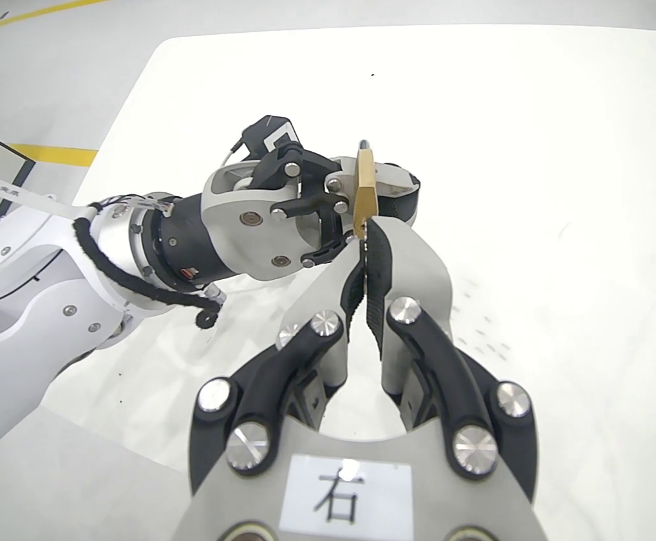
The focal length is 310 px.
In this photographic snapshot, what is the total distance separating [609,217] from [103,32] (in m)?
3.01

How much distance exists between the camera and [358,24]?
136.5 centimetres

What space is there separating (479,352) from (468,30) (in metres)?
0.40

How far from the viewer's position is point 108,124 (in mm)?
1675

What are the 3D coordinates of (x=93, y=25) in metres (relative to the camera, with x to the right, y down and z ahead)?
(-1.738, -1.791, 2.079)

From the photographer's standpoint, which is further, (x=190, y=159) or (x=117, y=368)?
(x=190, y=159)

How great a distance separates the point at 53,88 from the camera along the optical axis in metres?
1.97

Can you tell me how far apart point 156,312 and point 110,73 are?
237.8cm

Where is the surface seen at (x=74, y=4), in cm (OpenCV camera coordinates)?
(-213.5, -219.5, 230.0)

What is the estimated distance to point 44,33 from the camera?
2.28m

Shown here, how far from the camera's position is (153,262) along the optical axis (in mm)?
187

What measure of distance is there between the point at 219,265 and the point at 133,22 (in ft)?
8.94

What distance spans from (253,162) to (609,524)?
1.212ft

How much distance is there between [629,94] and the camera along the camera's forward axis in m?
0.28

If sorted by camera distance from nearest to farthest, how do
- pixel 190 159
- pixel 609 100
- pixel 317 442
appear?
1. pixel 317 442
2. pixel 609 100
3. pixel 190 159

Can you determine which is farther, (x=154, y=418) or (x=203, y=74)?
(x=203, y=74)

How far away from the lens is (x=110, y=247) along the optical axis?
17.9 cm

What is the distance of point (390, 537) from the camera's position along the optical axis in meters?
0.05

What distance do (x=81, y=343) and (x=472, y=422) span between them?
230mm

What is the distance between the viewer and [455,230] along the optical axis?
11.88 inches

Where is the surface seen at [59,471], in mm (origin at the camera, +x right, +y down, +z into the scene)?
(-1030, 776, 1221)

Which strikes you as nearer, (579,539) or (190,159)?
(579,539)

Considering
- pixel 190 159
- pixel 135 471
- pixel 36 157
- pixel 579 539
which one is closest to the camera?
pixel 579 539
